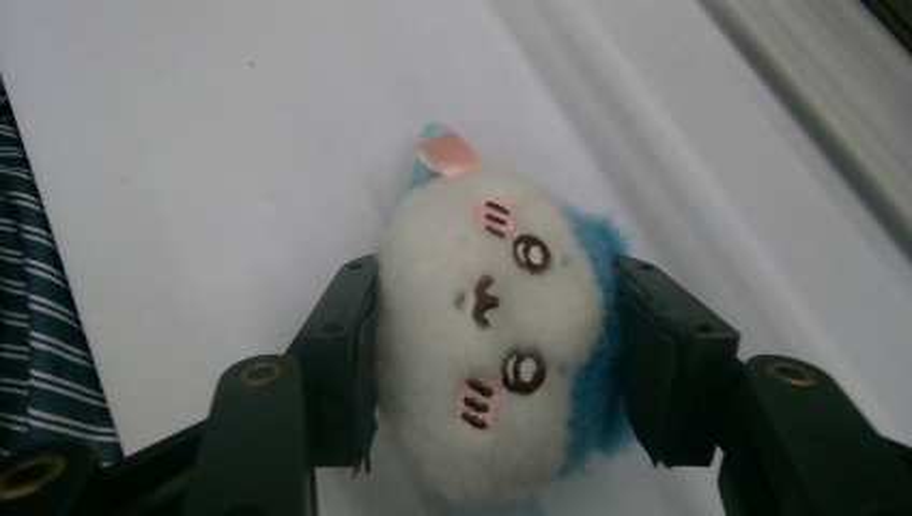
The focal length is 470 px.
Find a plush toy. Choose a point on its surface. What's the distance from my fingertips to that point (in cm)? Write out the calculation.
Where the fingertips would meet: at (492, 285), depth ~ 11.2 cm
Plush toy: at (497, 336), depth ~ 6.6 cm
Ahead = object depth - fingertip depth = 6.6 - 11.2 = -4.6 cm
Right of the fingertips ~ -0.3 cm
Down from the fingertips ~ 0.5 cm
Straight-line distance = sqrt(ahead**2 + right**2 + down**2) = sqrt((-4.6)**2 + (-0.3)**2 + 0.5**2) = 4.6 cm
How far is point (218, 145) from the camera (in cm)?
12.7
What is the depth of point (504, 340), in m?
0.07
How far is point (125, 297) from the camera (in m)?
0.11
